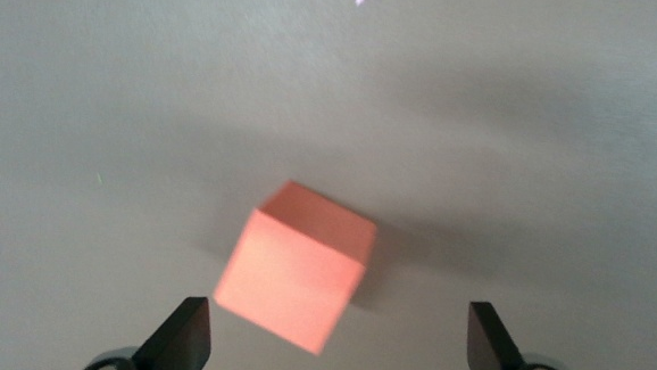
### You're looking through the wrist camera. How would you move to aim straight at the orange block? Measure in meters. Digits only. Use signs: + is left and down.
0.026, -0.001

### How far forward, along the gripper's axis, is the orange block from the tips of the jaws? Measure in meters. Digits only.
0.062

